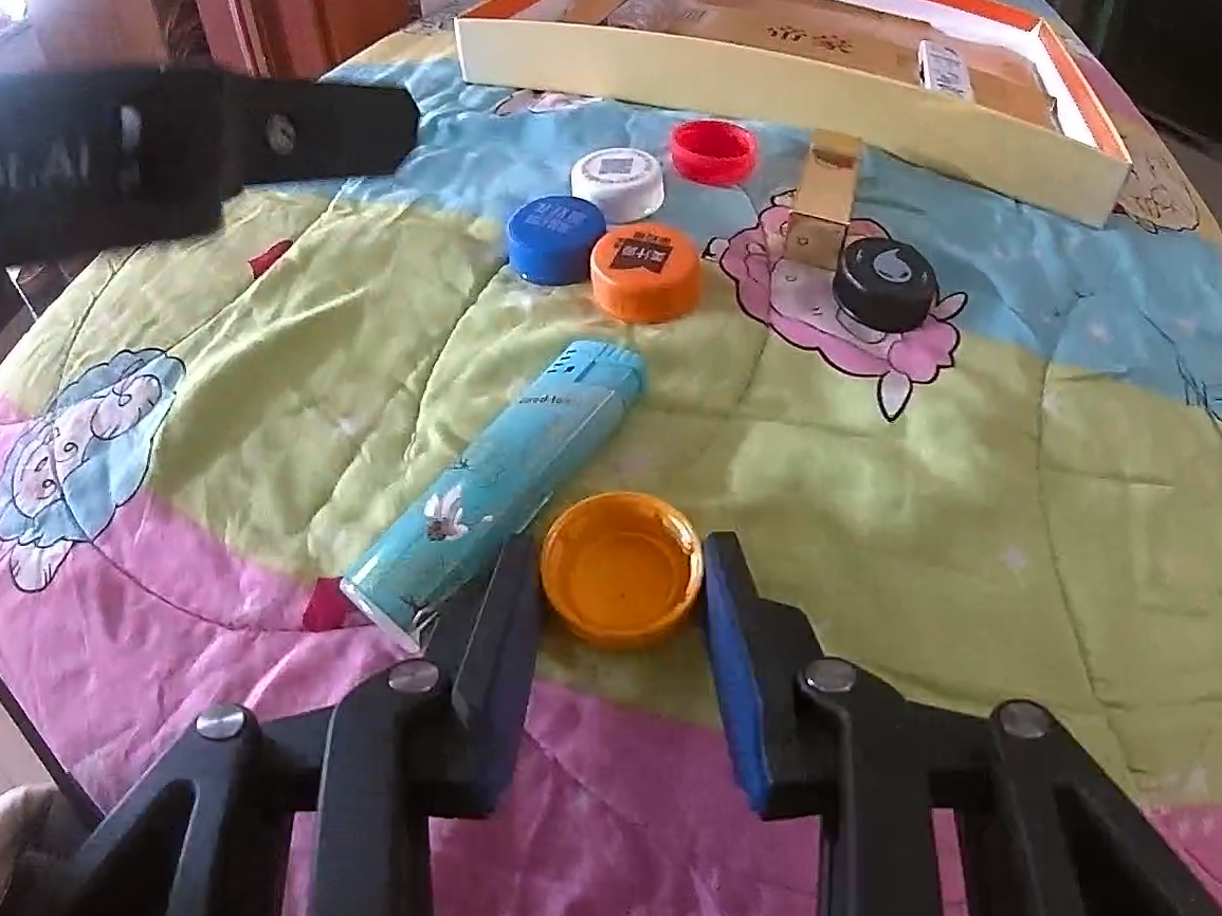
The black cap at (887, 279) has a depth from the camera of 16.9 centimeters.
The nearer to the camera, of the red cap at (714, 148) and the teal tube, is the teal tube.
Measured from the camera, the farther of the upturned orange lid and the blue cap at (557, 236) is the blue cap.
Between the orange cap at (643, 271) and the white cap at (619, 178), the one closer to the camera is the orange cap.
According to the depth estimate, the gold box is 18.4 centimeters from the camera.
